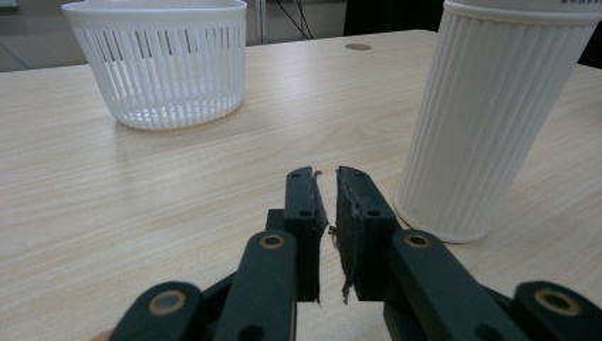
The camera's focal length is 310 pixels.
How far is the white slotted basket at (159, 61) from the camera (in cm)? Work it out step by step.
Actual span ≈ 12.5 cm
Edges: (90, 64), (244, 64)
Span in pixels = 244 − 90 = 154 px
Distance from the camera = focal length × actual span ÷ span in pixels = 310 × 12.5 ÷ 154 = 25.2 cm
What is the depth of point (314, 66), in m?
0.501
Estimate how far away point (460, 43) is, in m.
0.132
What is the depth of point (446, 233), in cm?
17.8
